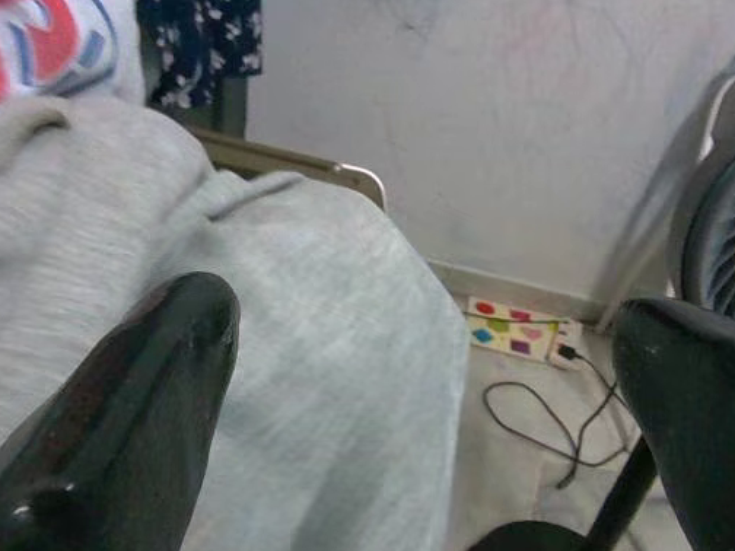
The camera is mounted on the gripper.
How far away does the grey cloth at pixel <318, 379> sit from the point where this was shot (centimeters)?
18.5 cm.
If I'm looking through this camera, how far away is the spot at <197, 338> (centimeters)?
I'd estimate 8.4 cm.
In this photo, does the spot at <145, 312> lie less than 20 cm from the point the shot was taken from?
yes
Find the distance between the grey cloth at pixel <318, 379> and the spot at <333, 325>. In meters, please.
Straight line: 0.020 m.
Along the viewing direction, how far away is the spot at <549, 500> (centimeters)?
It's 101.4 cm away.
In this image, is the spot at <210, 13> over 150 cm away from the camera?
no
